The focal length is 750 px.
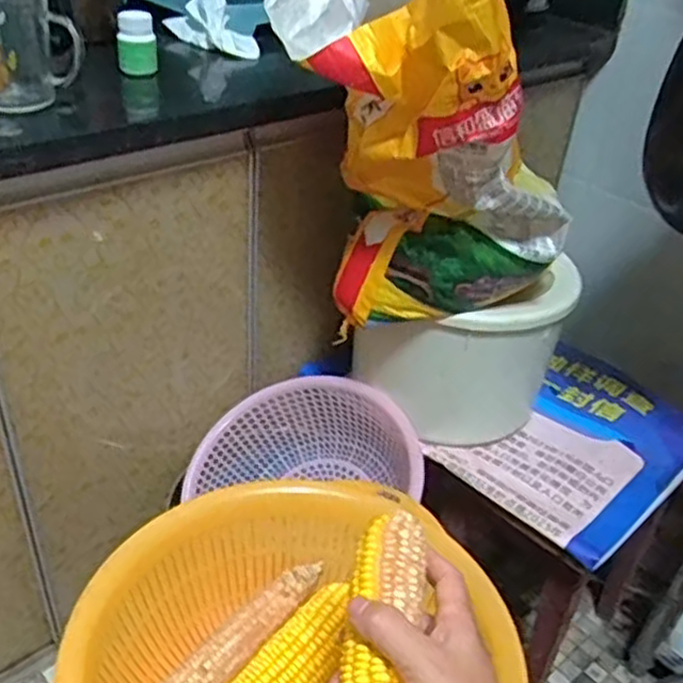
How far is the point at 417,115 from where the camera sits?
0.68 metres

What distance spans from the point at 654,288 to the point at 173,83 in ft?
3.28

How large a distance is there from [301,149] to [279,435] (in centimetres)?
38.6

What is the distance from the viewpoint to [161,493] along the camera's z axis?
3.475 feet

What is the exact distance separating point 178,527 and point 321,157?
491 millimetres

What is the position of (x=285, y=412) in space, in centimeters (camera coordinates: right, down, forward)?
(-7.7, 9.8, 102.4)

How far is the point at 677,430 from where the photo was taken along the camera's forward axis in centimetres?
109.7

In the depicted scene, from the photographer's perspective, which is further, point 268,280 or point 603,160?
point 603,160

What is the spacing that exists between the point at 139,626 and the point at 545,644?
63.2cm

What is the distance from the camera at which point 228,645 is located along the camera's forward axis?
544 millimetres

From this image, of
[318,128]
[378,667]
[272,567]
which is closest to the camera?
[378,667]

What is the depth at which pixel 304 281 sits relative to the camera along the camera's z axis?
40.84 inches

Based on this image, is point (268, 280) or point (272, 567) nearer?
point (272, 567)

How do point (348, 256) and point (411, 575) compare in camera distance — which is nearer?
point (411, 575)

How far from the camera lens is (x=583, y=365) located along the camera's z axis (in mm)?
1182

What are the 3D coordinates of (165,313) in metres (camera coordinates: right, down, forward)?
(-0.217, -0.034, 0.922)

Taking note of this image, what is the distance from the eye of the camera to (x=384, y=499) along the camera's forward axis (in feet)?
2.05

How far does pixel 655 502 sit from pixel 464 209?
473 mm

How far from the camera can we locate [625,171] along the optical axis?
129.4cm

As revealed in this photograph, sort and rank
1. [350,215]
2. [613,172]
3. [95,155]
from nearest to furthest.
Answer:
1. [95,155]
2. [350,215]
3. [613,172]

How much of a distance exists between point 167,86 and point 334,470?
577 mm

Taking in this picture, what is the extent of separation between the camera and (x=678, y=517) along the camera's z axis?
3.998 feet

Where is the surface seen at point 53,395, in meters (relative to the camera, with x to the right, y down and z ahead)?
(-0.332, 0.063, 0.859)
